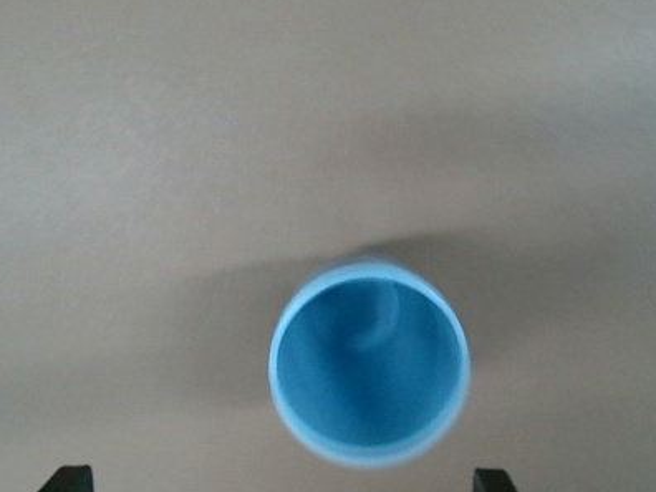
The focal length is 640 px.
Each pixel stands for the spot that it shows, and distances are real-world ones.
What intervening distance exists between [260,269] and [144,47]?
12.5cm

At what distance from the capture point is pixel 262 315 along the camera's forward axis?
340 millimetres

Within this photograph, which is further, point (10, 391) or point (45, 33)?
point (10, 391)

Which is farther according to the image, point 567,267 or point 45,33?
point 567,267

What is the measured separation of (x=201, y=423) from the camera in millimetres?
348

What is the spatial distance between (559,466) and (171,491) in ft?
0.71

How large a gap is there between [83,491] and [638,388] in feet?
1.01

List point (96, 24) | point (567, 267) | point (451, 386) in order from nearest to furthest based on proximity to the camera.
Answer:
point (451, 386) → point (96, 24) → point (567, 267)

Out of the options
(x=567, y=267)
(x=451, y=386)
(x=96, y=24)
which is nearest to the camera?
(x=451, y=386)

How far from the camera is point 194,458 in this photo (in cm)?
35.1

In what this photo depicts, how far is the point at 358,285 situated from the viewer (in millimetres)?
337

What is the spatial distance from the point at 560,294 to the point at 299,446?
16.4cm

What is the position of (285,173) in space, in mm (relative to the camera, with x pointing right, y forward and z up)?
(-22, 330, 37)

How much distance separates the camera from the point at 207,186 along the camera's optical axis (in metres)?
0.33

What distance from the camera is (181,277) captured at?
33.7 centimetres

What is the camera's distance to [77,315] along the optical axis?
0.34 metres

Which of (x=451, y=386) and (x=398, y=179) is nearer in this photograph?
(x=451, y=386)

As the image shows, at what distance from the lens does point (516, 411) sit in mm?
351

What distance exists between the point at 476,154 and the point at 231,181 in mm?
126

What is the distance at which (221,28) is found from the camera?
0.32 m

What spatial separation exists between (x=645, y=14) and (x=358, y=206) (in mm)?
172

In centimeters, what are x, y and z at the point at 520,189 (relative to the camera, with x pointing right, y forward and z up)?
(10.0, 33.4, 2.9)

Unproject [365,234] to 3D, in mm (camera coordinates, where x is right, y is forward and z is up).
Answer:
(19, 336, 6)
